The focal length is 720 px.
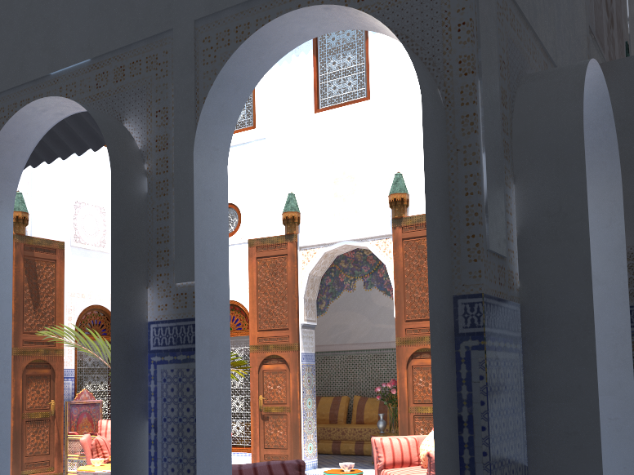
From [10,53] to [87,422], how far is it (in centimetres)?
562

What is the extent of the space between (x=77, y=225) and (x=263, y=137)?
7.41 ft

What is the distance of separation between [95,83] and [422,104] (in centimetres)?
126

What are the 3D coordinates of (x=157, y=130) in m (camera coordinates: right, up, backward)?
(-0.49, 0.33, -2.23)

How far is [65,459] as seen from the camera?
7.16m

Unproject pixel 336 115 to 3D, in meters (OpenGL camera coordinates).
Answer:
(0.19, 1.22, -7.46)

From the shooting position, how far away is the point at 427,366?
6.46 metres

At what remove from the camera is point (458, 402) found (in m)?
1.61

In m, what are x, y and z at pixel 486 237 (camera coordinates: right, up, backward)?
(0.39, 0.00, -1.68)

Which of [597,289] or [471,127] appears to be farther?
[597,289]

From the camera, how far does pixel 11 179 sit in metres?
2.52

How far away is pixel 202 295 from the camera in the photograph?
1888 mm

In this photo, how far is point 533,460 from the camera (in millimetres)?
1792

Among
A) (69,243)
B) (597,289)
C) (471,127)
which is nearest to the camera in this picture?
(471,127)

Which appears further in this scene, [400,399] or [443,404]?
[400,399]

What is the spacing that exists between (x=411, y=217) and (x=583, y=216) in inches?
194

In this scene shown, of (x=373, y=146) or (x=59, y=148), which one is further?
(x=373, y=146)

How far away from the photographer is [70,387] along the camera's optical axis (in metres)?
7.45

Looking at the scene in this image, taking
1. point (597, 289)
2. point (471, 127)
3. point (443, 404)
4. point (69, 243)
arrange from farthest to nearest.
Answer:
point (69, 243)
point (597, 289)
point (471, 127)
point (443, 404)

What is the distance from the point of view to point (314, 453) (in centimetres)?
719

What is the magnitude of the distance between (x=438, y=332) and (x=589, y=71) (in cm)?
112

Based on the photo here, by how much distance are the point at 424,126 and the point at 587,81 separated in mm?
933

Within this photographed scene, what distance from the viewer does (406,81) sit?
23.3ft
